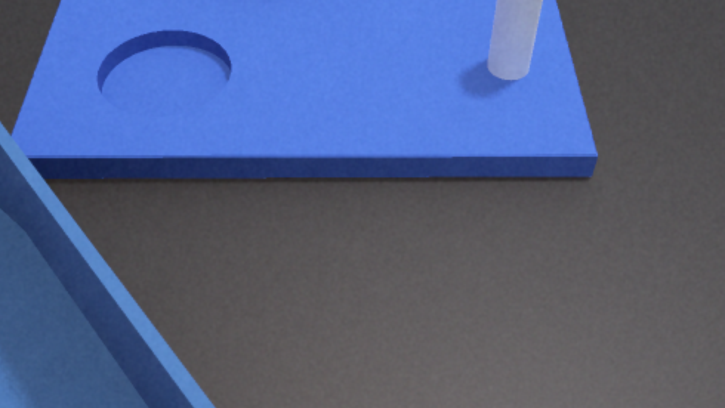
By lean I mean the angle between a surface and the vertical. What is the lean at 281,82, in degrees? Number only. 90
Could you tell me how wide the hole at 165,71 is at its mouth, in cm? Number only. 3.5
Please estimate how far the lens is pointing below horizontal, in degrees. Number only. 50
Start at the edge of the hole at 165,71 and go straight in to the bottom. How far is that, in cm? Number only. 0.6
